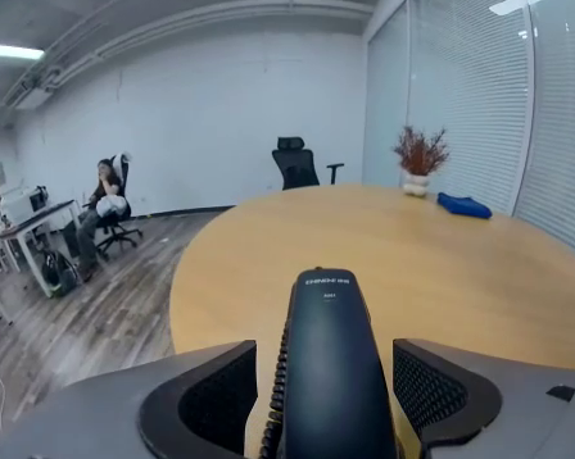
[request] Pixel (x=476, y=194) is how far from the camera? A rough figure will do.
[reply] Roughly 0.71 m.
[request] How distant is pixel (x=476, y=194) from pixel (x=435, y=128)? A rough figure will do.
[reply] Roughly 0.57 m.
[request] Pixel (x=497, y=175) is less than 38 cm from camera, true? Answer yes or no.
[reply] No.
